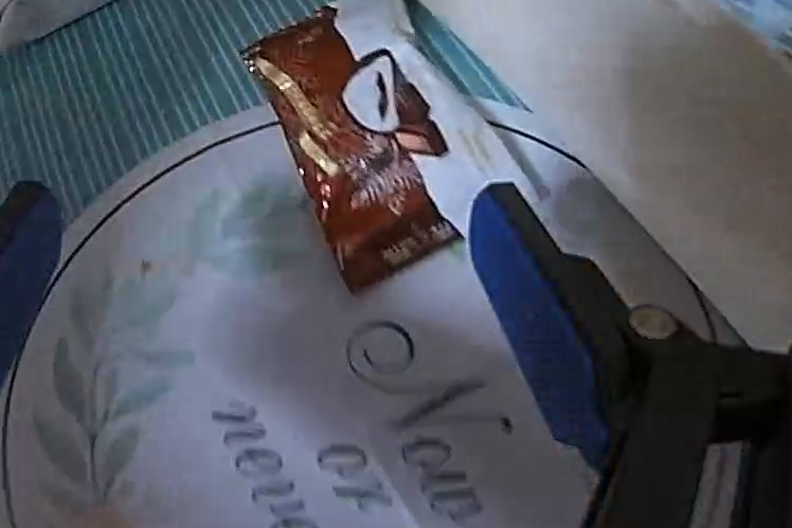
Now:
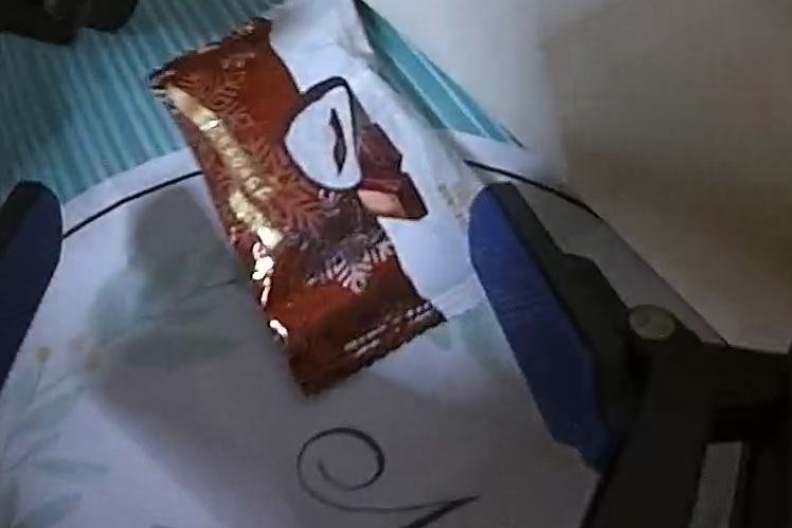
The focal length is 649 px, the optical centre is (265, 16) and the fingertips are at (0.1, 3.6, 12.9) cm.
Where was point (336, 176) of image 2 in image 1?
[379, 122]
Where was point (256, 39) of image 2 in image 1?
[324, 22]
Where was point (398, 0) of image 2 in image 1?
out of view
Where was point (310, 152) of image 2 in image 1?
[360, 104]
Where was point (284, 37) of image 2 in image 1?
[345, 20]
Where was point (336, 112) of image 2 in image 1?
[381, 75]
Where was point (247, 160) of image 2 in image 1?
[313, 110]
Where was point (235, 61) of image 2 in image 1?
[307, 38]
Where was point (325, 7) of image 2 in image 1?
out of view
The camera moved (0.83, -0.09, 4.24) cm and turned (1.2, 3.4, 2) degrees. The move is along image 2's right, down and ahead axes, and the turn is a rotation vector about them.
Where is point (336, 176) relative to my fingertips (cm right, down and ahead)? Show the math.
In image 1: (379, 122)
Lens distortion: small
Corrected for the turn = (379, 122) rotated by (-1.2, -3.4, -2) degrees = (344, 132)
Shift in y = 132 - 176 = -44 px
Pixels from centre = 132 - 16 = 116 px
Depth = (focal length * move down - pixels from centre * move ahead) / shift = (649 * (-0.09) - 116 * 4.24) / (-44) = (-58.41 - 491.84) / (-44) = -550.25 / (-44) = 12.5 cm
Right of the camera = (x - centre x) * depth / focal length = (336 - 265) * 12.5 / 649 = 1.4 cm
Down from the camera = (y - centre y) * depth / focal length = (176 - 16) * 12.5 / 649 = 3.1 cm
Offset = (right, down, depth) - fingertips = (1.4, 3.1, 12.5) - (0.1, 3.6, 12.9) = (1.3, -0.5, -0.4) cm
Between the fingers? yes
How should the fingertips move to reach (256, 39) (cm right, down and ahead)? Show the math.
In image 1: (324, 22)
Lens distortion: small
Corrected for the turn = (324, 22) rotated by (-1.2, -3.4, -2) degrees = (286, 34)
Shift in x = 286 - 256 = 30 px
Pixels from centre = 286 - 265 = 21 px
Depth = (focal length * move right - pixels from centre * move ahead) / shift = (649 * 0.83 - 21 * 4.24) / 30 = (538.67 - 89.04) / 30 = 449.63 / 30 = 15.0 cm
Right of the camera = (x - centre x) * depth / focal length = (256 - 265) * 15.0 / 649 = -0.2 cm
Down from the camera = (y - centre y) * depth / focal length = (39 - 16) * 15.0 / 649 = 0.5 cm
Offset = (right, down, depth) - fingertips = (-0.2, 0.5, 15.0) - (0.1, 3.6, 12.9) = (-0.3, -3.1, 2.1) cm
Between the fingers? no
